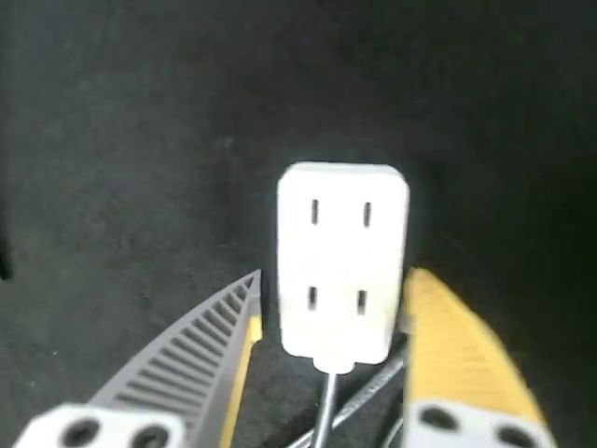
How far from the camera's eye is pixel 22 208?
0.132 meters

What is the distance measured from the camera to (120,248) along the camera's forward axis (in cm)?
13.1

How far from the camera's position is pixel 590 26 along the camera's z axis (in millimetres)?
100

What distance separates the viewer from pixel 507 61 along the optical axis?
10.5cm

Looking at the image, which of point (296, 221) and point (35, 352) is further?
point (35, 352)

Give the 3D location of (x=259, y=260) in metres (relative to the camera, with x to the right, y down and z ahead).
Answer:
(-0.009, 0.013, 0.126)

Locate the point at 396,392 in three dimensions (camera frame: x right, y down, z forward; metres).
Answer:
(0.033, 0.053, 0.130)

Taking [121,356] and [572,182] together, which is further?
[121,356]

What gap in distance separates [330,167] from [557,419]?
104 mm

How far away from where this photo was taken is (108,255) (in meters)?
0.132

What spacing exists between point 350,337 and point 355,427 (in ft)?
0.153

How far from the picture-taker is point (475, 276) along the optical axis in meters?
0.119

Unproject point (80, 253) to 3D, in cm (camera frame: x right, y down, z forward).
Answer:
(-6.5, 1.1, 13.3)

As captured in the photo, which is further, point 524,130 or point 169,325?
point 169,325

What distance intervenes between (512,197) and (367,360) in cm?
5.7

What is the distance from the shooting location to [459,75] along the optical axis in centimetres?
10.7

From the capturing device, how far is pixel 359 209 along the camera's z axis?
98mm

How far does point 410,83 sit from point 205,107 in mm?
55

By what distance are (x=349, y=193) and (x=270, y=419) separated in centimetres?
8.5

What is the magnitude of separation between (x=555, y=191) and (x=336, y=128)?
5.9cm

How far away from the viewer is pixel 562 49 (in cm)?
10.2
